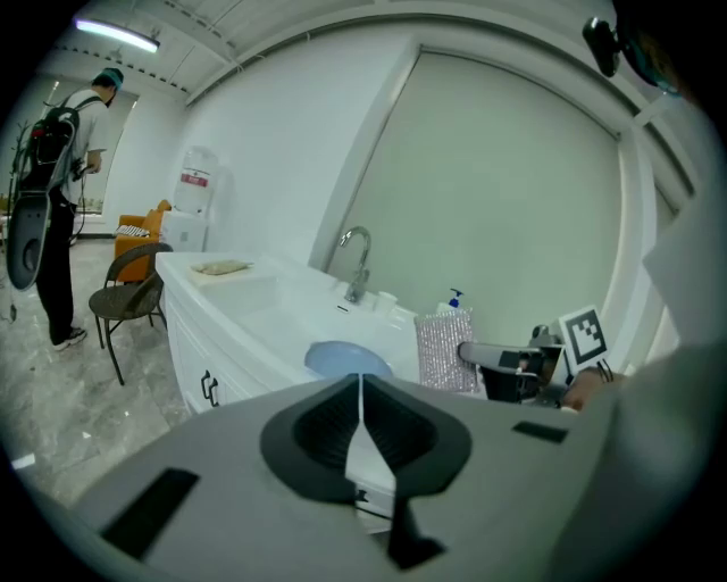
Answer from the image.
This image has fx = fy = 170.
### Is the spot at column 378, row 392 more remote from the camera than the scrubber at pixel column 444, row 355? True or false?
false

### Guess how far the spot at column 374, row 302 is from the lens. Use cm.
About 63.9 centimetres from the camera.

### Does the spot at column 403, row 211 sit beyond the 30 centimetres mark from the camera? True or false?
true

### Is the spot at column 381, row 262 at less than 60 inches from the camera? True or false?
true

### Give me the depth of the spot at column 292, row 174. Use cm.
72.0 centimetres, roughly.

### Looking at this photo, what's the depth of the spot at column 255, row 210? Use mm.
I'd say 815 millimetres.

